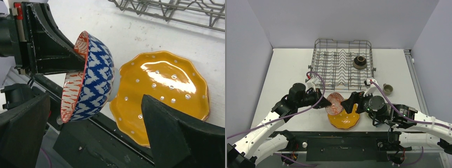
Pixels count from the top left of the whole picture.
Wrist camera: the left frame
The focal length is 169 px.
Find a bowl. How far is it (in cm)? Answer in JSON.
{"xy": [88, 80], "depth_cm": 16.2}
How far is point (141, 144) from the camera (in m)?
0.330
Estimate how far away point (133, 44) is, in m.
0.464
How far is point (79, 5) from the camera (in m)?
0.611
